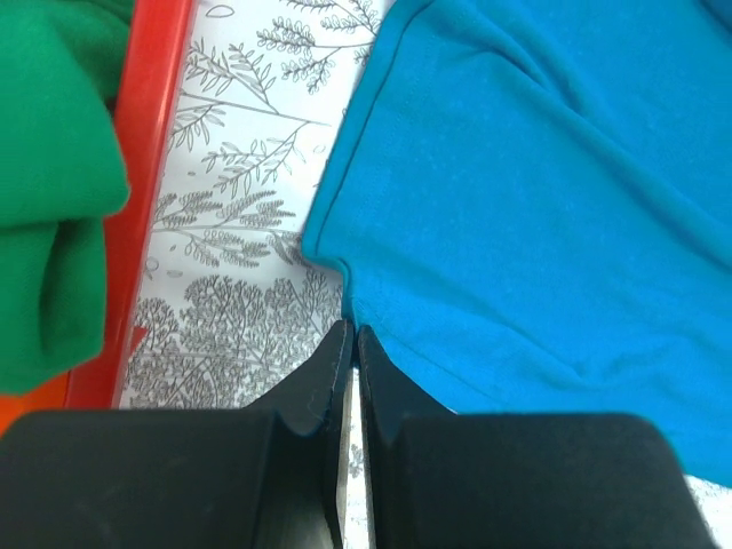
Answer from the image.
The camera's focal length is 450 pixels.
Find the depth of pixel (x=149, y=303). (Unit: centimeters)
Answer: 20.8 cm
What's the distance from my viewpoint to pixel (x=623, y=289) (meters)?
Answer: 0.251 m
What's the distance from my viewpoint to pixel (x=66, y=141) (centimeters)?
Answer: 9.2 cm
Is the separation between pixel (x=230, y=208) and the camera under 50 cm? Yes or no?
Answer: yes
